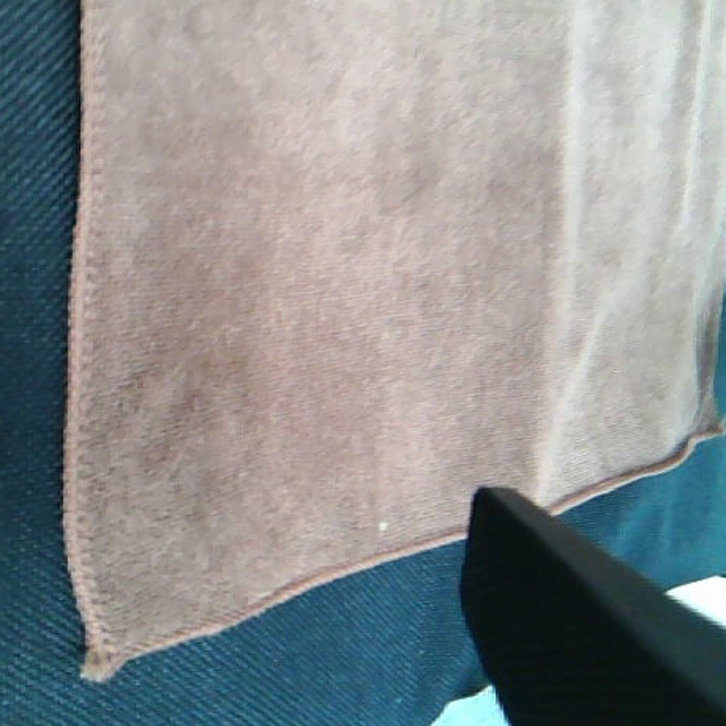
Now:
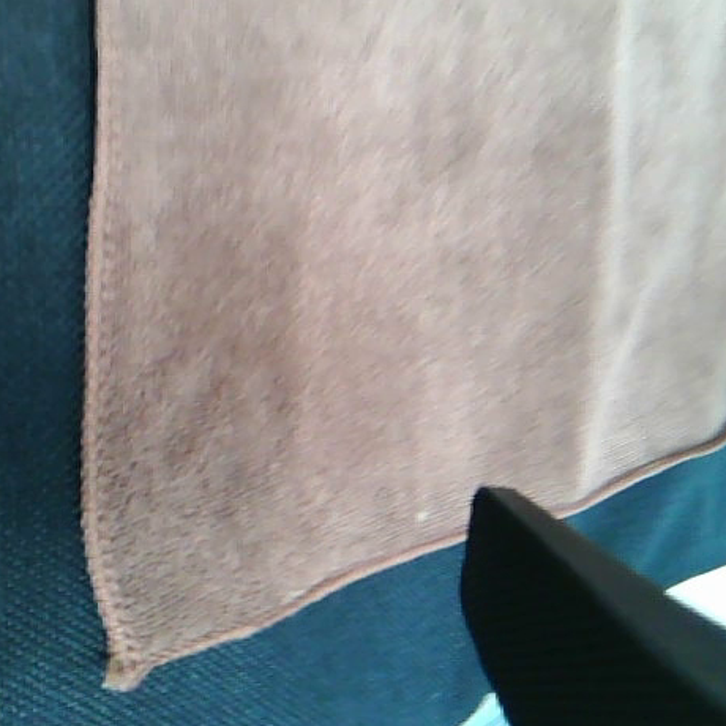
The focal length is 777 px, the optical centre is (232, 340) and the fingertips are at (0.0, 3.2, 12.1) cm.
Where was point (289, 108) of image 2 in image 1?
[257, 146]
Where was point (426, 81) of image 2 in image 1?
[386, 121]
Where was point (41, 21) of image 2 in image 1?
[32, 69]
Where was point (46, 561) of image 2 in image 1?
[30, 558]
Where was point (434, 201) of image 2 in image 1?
[394, 231]
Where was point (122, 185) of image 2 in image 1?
[103, 215]
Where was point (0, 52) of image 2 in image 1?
out of view
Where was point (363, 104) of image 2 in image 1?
[327, 143]
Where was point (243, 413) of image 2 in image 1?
[214, 424]
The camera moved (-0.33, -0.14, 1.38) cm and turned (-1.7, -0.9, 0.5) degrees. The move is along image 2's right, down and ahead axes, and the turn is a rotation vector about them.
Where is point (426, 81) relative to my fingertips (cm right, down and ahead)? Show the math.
Match in image 1: (386, 121)
Lens distortion: small
With the camera's turn undone = (386, 121) rotated by (1.7, 0.9, -0.5) degrees = (398, 94)
Disparity in x = 398 − 426 = -28 px
Pixels from centre = 398 − 232 = 166 px
Depth = (focal length × move right − pixels from centre × move ahead) / disparity = (777 × (-0.33) − 166 × 1.38) / (-28) = (-256.41 − 229.08) / (-28) = -485.49 / (-28) = 17.3 cm
Right of the camera = (x − centre x) × depth / focal length = (426 − 232) × 17.3 / 777 = 4.3 cm
Down from the camera = (y − centre y) × depth / focal length = (81 − 340) × 17.3 / 777 = -5.8 cm
From the fingertips = (right, down, depth) − fingertips = (4.3, -5.8, 17.3) − (0.0, 3.2, 12.1) = (4.3, -9.0, 5.2) cm
Would the fingertips close on that exact spot? no
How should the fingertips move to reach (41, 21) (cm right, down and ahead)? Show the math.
Match in image 1: (32, 69)
Lens distortion: small
With the camera's turn undone = (32, 69) rotated by (1.7, 0.9, -0.5) degrees = (40, 46)
Disparity in y = 46 − 21 = 25 px
Pixels from centre = 46 − 340 = -294 px
Depth = (focal length × move down − pixels from centre × move ahead) / disparity = (777 × (-0.14) − (-294) × 1.38) / 25 = (-108.78 − (-405.72)) / 25 = 296.94 / 25 = 11.9 cm
Right of the camera = (x − centre x) × depth / focal length = (41 − 232) × 11.9 / 777 = -2.9 cm
Down from the camera = (y − centre y) × depth / focal length = (21 − 340) × 11.9 / 777 = -4.9 cm
From the fingertips = (right, down, depth) − fingertips = (-2.9, -4.9, 11.9) − (0.0, 3.2, 12.1) = (-2.9, -8.1, -0.2) cm
Would the fingertips close on that exact spot? no
